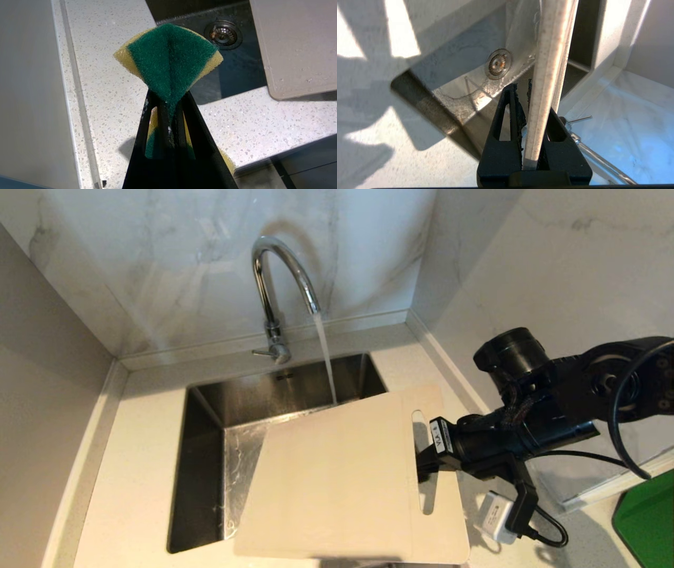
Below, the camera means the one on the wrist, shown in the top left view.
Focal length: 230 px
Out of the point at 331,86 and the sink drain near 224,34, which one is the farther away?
The sink drain near 224,34

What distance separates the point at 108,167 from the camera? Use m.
Around 0.293 m

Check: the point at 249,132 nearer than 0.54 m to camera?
Yes

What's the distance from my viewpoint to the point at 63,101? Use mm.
Around 278 mm

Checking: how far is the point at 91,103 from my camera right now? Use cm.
Around 33.7 cm

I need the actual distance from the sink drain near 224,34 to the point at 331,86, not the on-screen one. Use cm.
Around 43.9 cm

